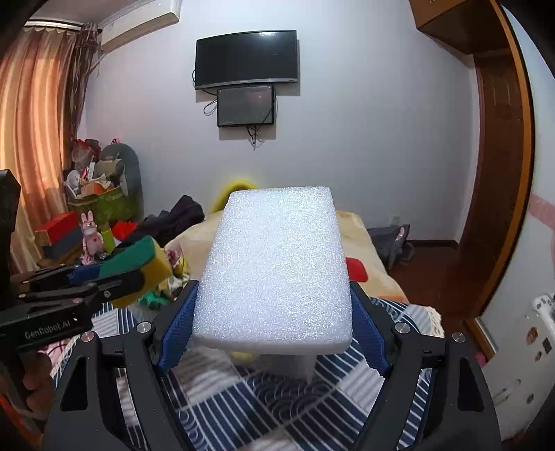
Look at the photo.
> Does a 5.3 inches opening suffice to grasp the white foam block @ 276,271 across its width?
Yes.
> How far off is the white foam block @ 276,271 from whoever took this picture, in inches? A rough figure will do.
Approximately 4 inches.
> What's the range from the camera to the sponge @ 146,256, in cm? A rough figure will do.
Approximately 15 centimetres.
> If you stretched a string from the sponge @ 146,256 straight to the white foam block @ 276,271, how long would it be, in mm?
Approximately 112 millimetres.
